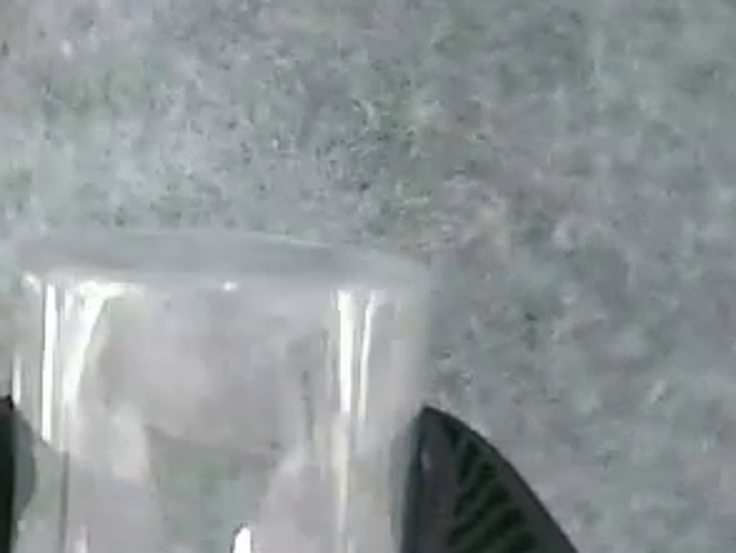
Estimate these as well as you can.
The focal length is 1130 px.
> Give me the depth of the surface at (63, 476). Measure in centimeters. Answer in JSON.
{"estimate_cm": 12.8}
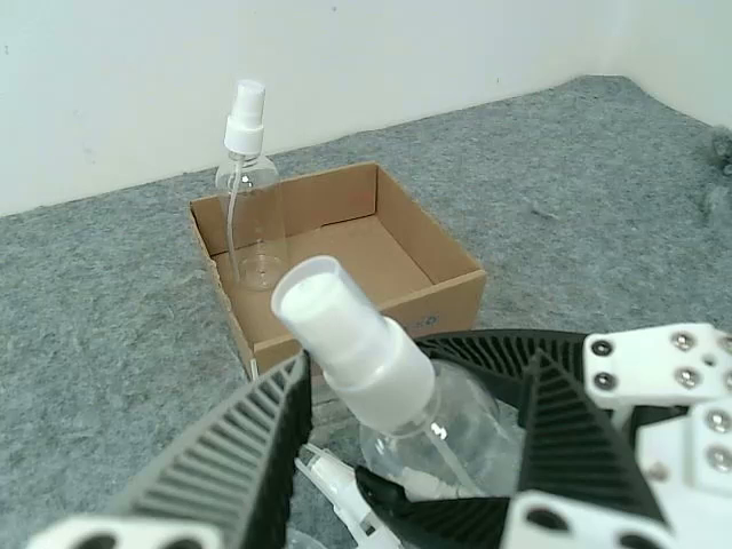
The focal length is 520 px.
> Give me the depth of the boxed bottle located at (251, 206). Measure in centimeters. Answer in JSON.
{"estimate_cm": 35.2}
